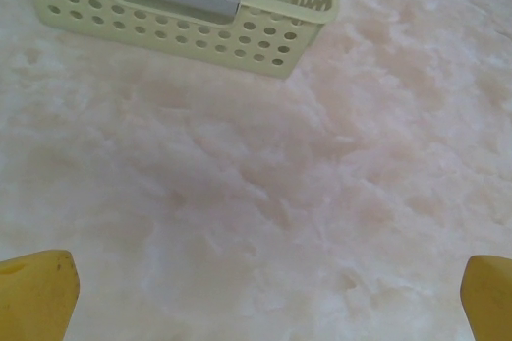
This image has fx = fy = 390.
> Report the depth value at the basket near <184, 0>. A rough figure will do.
23 cm
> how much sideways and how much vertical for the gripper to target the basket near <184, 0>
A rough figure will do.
5 cm left / 4 cm up
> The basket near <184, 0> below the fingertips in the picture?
no
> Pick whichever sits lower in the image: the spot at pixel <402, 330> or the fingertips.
the spot at pixel <402, 330>
